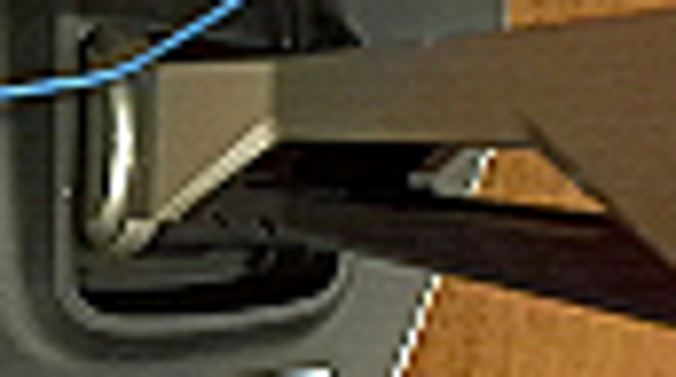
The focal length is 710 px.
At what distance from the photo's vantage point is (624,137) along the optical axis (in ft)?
0.544

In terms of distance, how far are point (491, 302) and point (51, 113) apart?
87.9 cm

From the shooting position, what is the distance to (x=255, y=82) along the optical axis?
0.296m

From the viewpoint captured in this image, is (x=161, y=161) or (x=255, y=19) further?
(x=255, y=19)

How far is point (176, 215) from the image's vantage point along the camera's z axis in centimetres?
34.1

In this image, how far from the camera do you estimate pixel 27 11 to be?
39.9cm

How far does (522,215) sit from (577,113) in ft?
0.185

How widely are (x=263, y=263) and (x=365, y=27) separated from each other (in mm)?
207

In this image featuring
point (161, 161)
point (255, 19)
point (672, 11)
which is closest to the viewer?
point (672, 11)

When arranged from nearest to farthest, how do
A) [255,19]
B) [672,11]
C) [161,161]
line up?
[672,11] < [161,161] < [255,19]

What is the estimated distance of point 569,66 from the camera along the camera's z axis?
178mm

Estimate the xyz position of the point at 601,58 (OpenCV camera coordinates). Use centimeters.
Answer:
(5.8, -2.9, 17.1)

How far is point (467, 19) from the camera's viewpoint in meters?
0.656

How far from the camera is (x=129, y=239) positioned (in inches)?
14.39

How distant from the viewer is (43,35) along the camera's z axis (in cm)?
40.2

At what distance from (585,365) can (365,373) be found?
0.850 metres

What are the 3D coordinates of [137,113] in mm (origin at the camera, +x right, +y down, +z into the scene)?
(-100, -37, 350)

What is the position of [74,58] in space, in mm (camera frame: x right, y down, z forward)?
(-145, -71, 382)

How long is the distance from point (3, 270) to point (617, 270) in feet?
1.074

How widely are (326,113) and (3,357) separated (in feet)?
0.841

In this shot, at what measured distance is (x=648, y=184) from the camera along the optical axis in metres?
0.160
